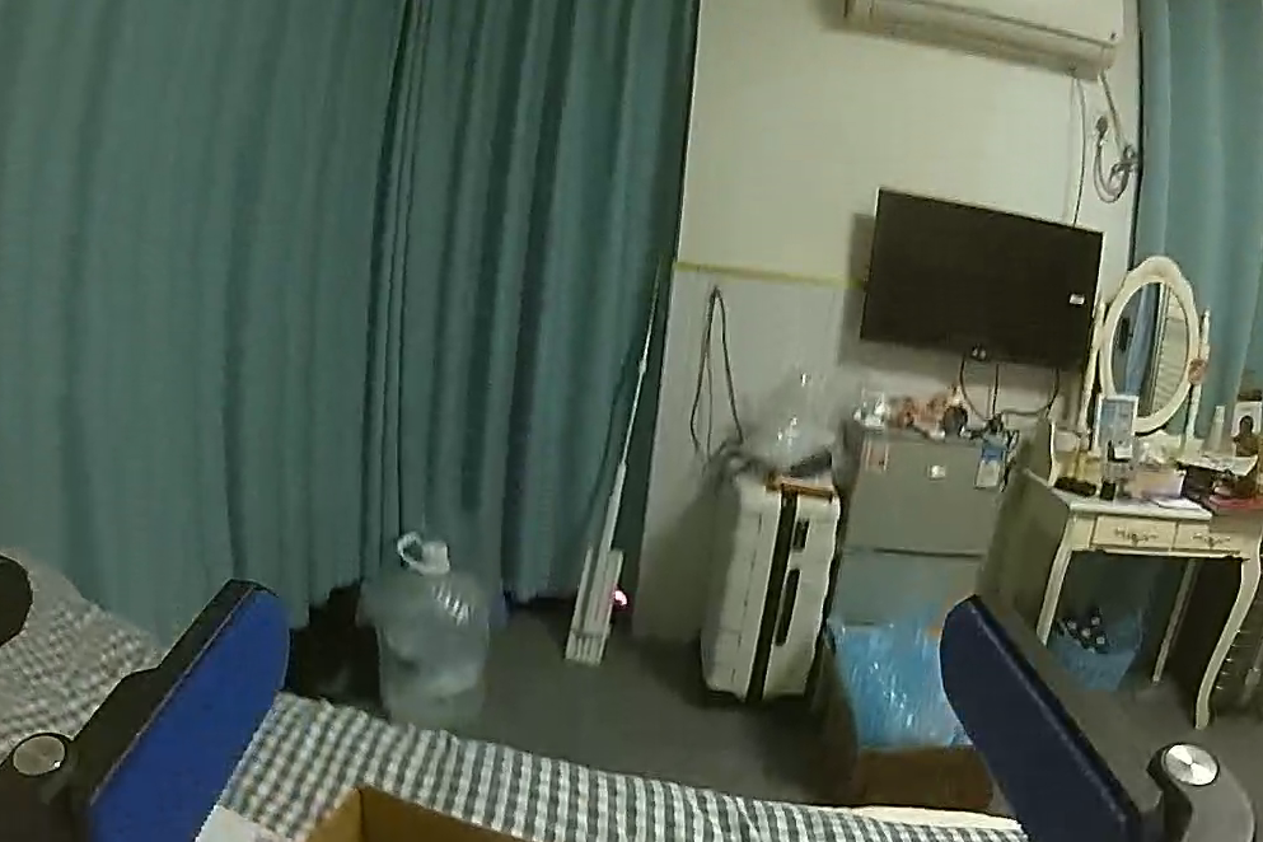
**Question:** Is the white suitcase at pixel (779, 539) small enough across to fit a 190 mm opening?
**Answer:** nope

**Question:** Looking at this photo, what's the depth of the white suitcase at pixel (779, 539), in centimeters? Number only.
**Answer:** 184.0

